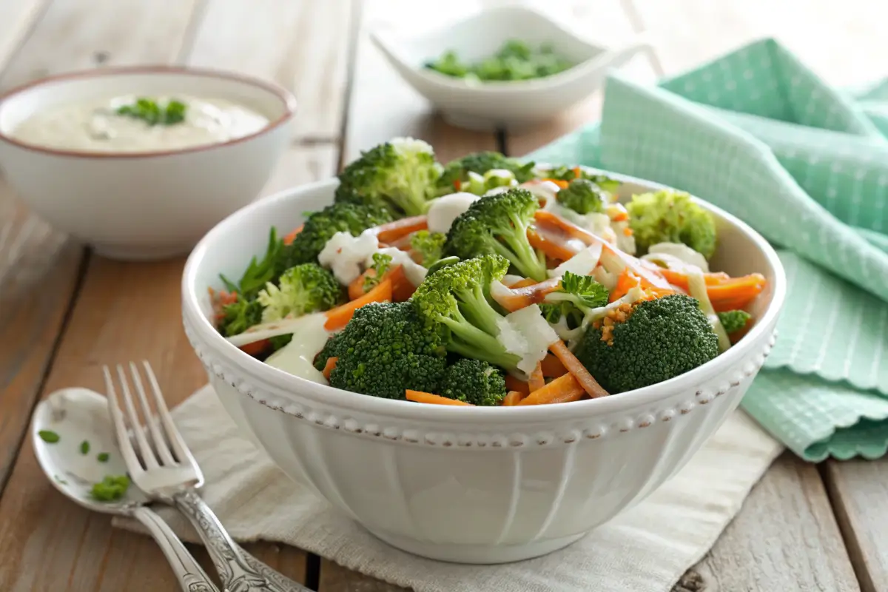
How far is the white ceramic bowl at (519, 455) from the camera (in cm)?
58.9
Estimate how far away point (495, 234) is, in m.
0.647
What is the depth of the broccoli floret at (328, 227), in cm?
68.6
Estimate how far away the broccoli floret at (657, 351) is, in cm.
60.9
